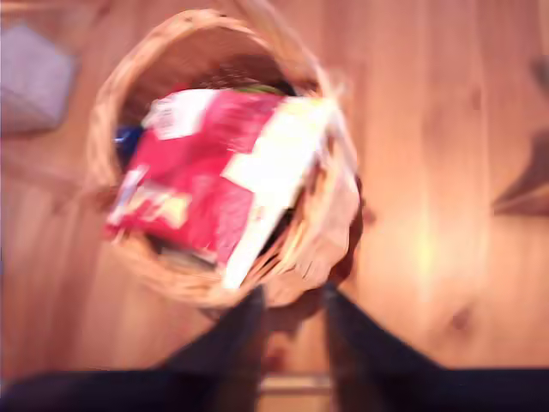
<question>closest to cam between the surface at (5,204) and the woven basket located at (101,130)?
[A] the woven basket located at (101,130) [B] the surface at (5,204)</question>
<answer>[A]</answer>
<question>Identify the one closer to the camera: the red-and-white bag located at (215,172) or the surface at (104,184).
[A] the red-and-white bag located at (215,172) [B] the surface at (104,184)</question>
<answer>[A]</answer>
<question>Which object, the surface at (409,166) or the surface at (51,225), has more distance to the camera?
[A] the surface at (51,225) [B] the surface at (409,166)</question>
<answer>[A]</answer>
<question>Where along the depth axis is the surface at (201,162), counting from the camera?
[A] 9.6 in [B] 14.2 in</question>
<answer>[A]</answer>
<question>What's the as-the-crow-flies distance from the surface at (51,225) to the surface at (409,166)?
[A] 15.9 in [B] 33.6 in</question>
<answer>[A]</answer>
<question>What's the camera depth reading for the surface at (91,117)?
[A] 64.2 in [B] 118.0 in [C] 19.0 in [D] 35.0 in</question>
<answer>[C]</answer>
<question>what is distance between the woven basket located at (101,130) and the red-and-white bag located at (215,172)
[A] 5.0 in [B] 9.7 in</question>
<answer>[A]</answer>
